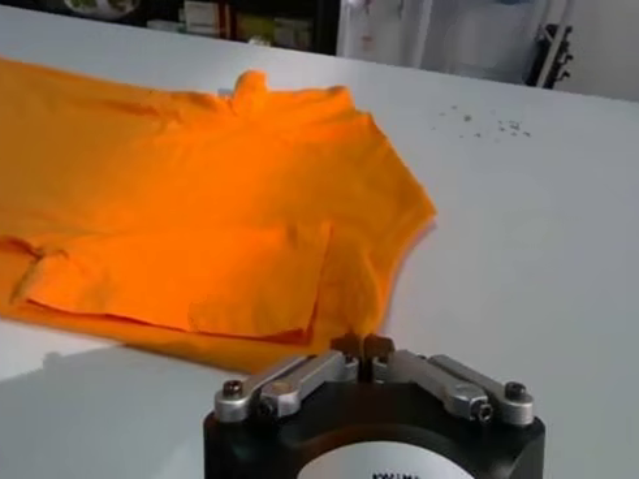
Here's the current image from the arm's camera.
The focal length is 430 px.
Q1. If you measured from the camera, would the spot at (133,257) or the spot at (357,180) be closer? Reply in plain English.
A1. The spot at (133,257) is closer.

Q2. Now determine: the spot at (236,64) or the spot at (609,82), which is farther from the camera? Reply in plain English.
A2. It's the spot at (609,82).

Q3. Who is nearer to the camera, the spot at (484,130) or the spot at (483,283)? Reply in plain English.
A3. the spot at (483,283)

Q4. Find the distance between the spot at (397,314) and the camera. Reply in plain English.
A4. It's about 26.0 cm away.

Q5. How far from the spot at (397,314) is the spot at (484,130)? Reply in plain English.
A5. Estimated: 30.3 cm.

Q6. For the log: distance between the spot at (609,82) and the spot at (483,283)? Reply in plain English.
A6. Best guess: 194.0 cm.

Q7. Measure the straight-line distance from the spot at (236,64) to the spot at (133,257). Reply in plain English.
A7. Estimated: 37.9 cm.

